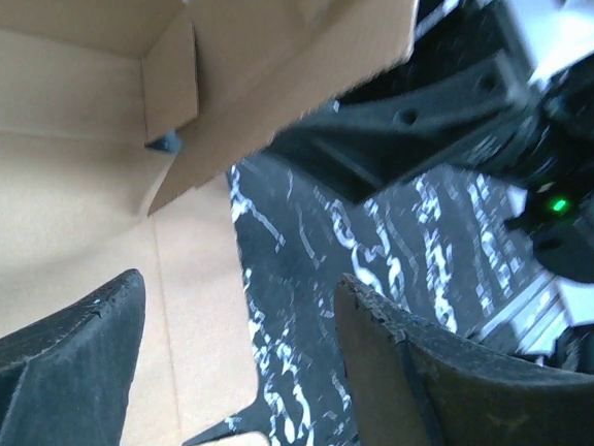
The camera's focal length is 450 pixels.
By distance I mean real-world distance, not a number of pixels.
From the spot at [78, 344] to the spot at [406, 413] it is 6.5 cm.
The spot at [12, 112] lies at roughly 22.2 cm from the camera.
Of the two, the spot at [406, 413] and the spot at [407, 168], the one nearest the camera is the spot at [406, 413].
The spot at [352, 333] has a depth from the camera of 12.5 cm.
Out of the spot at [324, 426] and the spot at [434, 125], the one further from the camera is the spot at [324, 426].
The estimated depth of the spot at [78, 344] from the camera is 8.5 cm.
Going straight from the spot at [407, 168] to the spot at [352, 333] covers 12.1 cm.
